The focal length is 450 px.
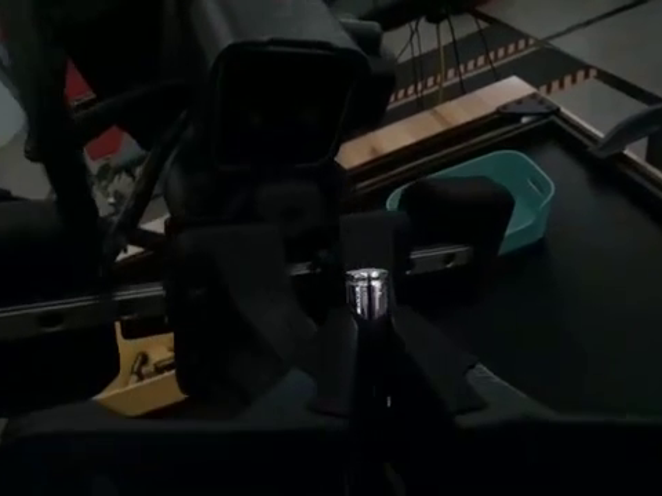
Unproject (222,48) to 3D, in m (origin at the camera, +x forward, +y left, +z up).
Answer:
(0.120, 0.029, 0.054)

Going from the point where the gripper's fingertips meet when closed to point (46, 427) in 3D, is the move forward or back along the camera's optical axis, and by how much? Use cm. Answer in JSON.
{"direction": "back", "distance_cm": 7.5}

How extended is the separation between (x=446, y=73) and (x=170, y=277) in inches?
110.21

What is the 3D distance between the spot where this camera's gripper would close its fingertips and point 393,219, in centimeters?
4.6

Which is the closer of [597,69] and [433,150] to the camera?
[433,150]

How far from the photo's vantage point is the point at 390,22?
79.3 cm

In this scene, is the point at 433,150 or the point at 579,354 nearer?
the point at 579,354

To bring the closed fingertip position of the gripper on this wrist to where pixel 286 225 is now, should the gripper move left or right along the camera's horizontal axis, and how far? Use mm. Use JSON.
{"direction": "left", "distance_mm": 23}

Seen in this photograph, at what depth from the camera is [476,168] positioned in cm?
50.1

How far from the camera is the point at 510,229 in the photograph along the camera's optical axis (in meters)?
0.481

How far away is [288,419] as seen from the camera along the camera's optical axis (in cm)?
5.8

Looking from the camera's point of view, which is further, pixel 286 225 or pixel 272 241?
pixel 286 225

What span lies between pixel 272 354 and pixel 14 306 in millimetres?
73

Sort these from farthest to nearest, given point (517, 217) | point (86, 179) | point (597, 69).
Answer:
point (597, 69) → point (517, 217) → point (86, 179)

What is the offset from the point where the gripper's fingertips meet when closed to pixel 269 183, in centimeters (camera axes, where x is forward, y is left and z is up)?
(3.9, 2.8, 4.0)

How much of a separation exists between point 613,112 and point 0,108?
14.063 ft

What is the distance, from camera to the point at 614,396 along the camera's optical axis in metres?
0.334

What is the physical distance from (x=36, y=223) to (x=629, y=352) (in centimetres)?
40.4

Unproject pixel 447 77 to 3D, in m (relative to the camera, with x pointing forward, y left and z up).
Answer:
(2.577, -0.666, 0.977)

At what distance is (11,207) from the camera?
11.7cm

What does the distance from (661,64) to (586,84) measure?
1.008 ft

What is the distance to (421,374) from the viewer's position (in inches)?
2.87

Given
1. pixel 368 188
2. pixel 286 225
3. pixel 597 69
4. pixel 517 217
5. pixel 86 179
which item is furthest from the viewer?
pixel 597 69

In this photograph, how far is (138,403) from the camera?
0.432 meters

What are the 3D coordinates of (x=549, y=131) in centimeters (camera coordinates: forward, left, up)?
(58.2, -28.2, 15.1)

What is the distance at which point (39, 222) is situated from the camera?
4.56 inches

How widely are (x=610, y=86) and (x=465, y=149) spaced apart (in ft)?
6.248
